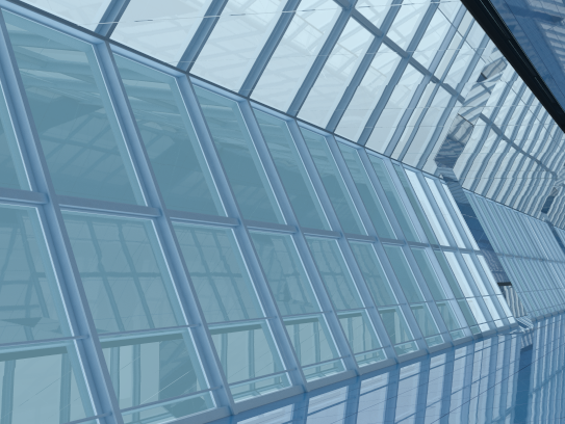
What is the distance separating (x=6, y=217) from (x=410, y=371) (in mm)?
36020

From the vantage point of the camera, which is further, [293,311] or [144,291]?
[144,291]

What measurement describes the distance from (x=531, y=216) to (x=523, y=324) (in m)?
18.9

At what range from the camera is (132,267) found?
39.5 metres

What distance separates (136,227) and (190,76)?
27486 millimetres

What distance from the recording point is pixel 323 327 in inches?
1269

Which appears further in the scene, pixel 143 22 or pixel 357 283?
pixel 357 283

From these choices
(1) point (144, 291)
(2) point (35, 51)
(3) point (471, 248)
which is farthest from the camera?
(2) point (35, 51)

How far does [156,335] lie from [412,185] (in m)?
18.6

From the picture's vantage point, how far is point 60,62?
4571 centimetres

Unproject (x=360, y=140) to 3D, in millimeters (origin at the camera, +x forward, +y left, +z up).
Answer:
(19178, -1682, 1530)

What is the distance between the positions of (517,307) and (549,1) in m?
14.0

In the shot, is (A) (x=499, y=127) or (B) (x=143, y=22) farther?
(A) (x=499, y=127)

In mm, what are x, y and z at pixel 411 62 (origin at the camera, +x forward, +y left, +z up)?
(11388, -1684, 1929)

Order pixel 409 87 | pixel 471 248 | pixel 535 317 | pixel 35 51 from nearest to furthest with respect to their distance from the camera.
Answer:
pixel 409 87 < pixel 471 248 < pixel 535 317 < pixel 35 51

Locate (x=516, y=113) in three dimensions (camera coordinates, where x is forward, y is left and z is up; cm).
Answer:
(1485, -400, 164)

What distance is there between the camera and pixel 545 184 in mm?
27131

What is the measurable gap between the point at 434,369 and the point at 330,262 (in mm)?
21272

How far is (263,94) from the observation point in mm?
14192

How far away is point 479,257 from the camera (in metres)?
21.4

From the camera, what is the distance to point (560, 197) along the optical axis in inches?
1253

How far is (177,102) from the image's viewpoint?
41.1 meters

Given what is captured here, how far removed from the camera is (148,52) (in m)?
11.6
